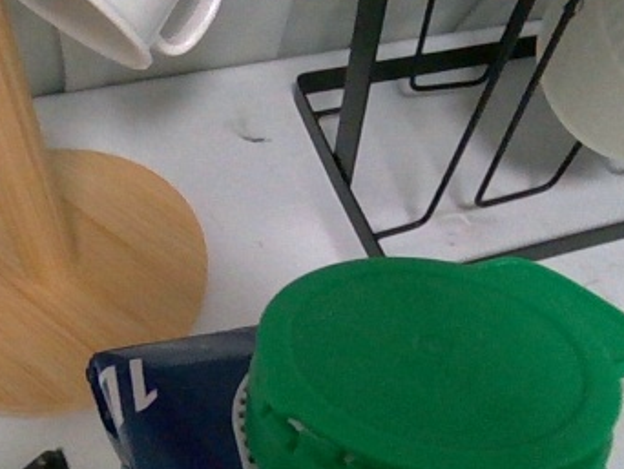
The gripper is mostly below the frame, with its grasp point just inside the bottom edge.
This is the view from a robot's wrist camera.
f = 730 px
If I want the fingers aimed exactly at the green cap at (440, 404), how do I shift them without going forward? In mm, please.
Right 5 mm, then up 32 mm.
